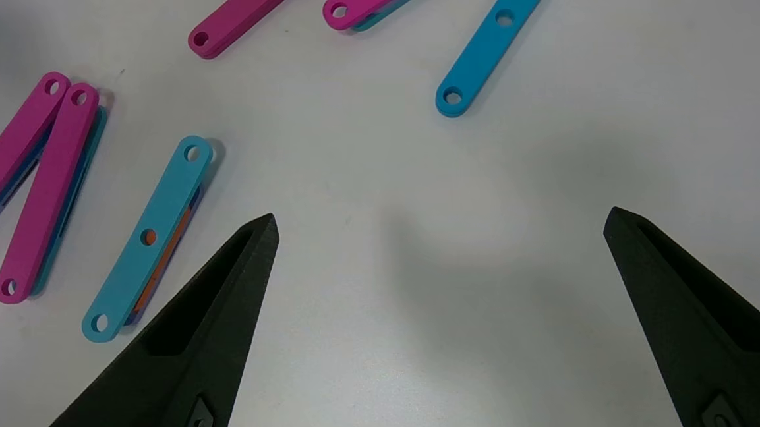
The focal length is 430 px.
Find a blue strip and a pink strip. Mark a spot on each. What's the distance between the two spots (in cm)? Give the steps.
Blue strip: pixel (474, 66), depth ≈ 21.9 cm
Pink strip: pixel (72, 124), depth ≈ 24.1 cm
Offset across the image ≈ 22.5 cm
Depth offset = 24.1 - 21.9 = 2.2 cm
Straight-line distance = sqrt(offset across the image^2 + depth offset^2) = sqrt(22.5^2 + 2.2^2) = 22.6 cm
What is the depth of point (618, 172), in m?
0.21
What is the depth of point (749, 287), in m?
0.19
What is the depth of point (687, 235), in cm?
20.1
